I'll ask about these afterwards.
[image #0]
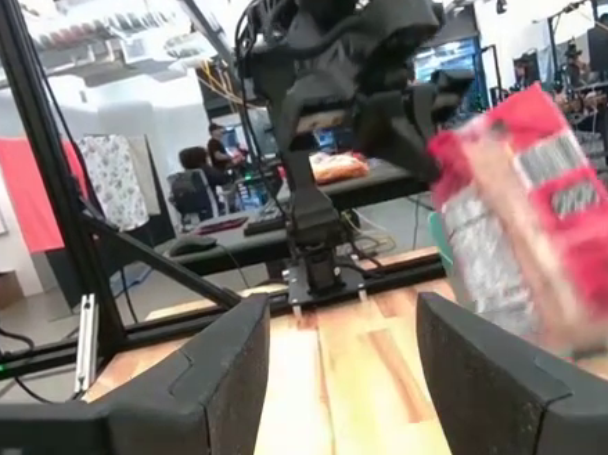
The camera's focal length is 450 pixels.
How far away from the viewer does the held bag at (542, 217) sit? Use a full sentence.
The estimated depth of the held bag at (542, 217) from the camera is 28.1 cm.
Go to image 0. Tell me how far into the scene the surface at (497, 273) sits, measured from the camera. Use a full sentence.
The surface at (497, 273) is at a depth of 29.6 cm.
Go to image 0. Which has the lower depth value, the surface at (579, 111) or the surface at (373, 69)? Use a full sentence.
Between the surface at (579, 111) and the surface at (373, 69), the one that comes first in depth is the surface at (373, 69).
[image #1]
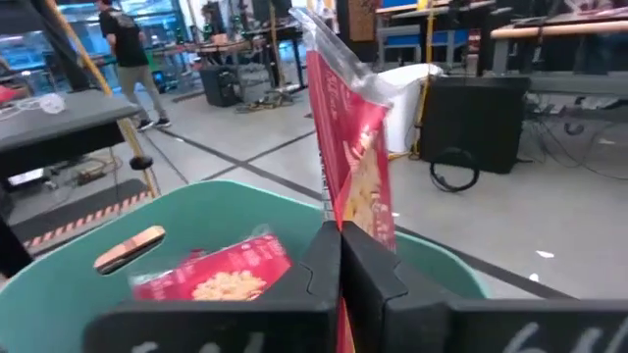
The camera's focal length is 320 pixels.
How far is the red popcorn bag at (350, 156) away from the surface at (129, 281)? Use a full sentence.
In the real scene, the red popcorn bag at (350, 156) and the surface at (129, 281) are separated by 23.9 cm, point to point.
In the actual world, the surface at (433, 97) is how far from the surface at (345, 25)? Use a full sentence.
The distance of the surface at (433, 97) from the surface at (345, 25) is about 396.4 cm.
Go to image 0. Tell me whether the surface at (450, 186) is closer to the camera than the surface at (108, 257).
Yes.
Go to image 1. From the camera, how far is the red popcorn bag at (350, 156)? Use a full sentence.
The camera is separated from the red popcorn bag at (350, 156) by 10.9 cm.
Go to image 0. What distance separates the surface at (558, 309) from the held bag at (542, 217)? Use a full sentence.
The straight-line distance between the surface at (558, 309) and the held bag at (542, 217) is 5.7 cm.
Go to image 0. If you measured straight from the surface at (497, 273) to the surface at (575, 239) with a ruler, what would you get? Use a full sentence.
A string stretched from the surface at (497, 273) to the surface at (575, 239) would measure 5.0 cm.
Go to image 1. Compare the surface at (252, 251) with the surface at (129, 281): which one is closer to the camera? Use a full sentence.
Between the surface at (252, 251) and the surface at (129, 281), the one closer to the camera is the surface at (252, 251).
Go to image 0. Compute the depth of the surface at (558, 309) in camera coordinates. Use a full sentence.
The camera is separated from the surface at (558, 309) by 26.9 cm.
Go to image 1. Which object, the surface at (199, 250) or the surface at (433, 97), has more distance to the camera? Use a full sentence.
Between the surface at (433, 97) and the surface at (199, 250), the one that lies farther from the camera is the surface at (433, 97).
